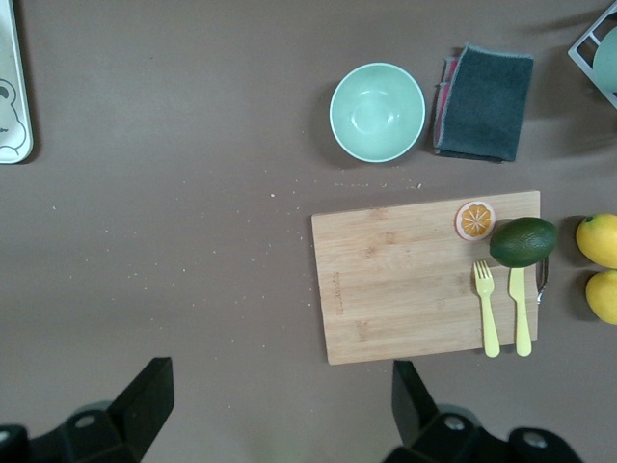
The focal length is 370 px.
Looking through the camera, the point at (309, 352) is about fifty-nine centimetres away.
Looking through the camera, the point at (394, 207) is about fifty-three centimetres away.
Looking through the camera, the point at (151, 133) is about fifty-two centimetres away.
